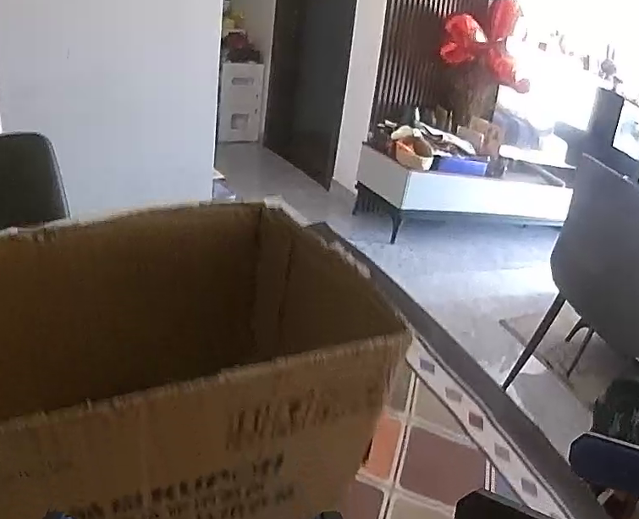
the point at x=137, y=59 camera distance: 49.8 in
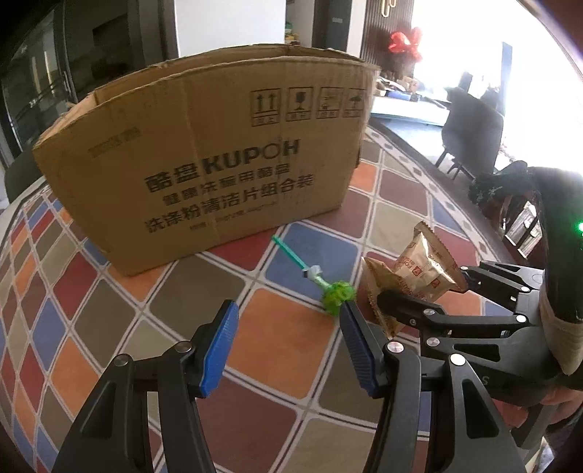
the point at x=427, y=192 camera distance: 10.2 in
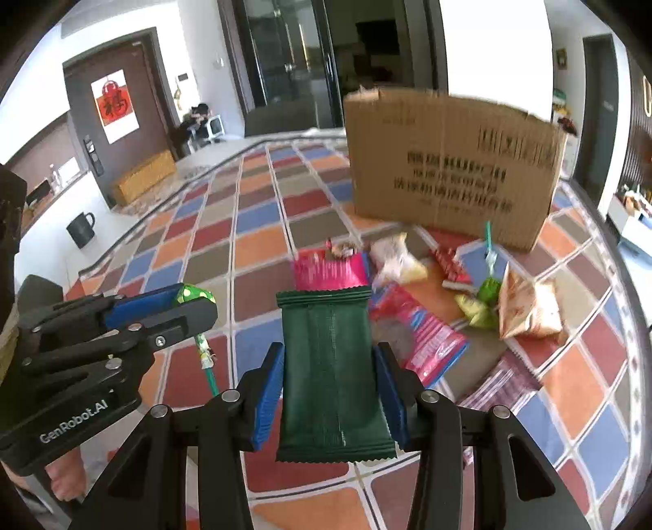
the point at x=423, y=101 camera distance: 6.8 in
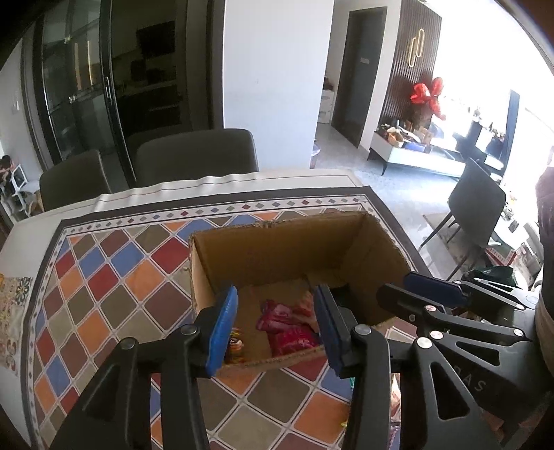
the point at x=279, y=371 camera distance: 9.9 in
